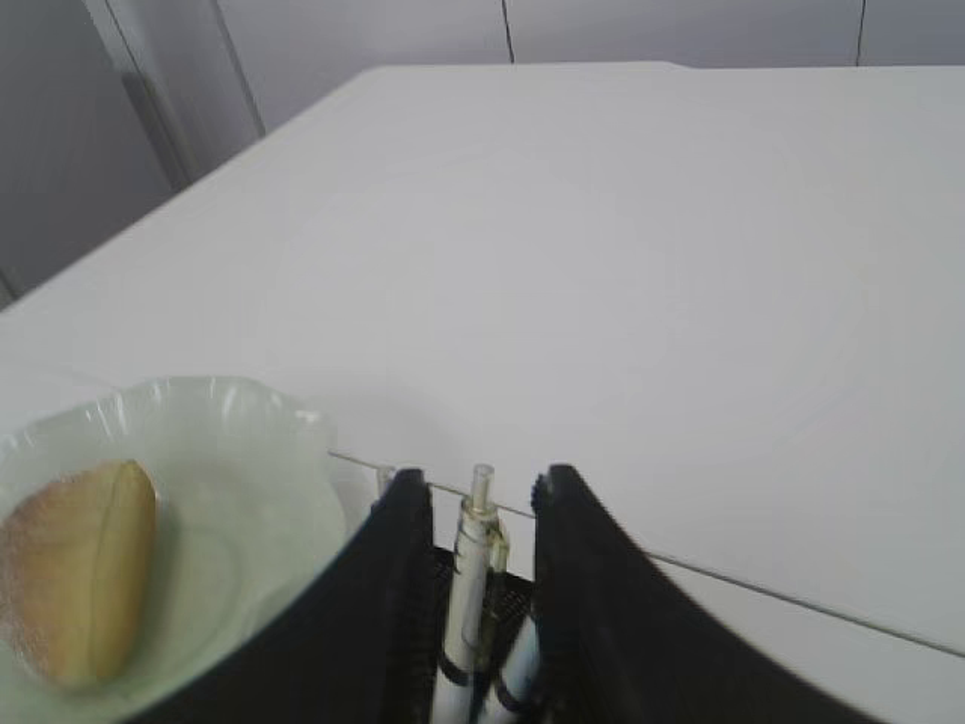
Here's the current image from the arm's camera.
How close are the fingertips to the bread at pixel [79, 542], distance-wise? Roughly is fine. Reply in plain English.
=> The bread at pixel [79, 542] sits 28 cm from the gripper's fingertips.
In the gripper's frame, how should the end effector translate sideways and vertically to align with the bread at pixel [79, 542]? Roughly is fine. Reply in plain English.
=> To center the bread at pixel [79, 542] on the tool axis, the gripper moves 17 cm left and 15 cm down.
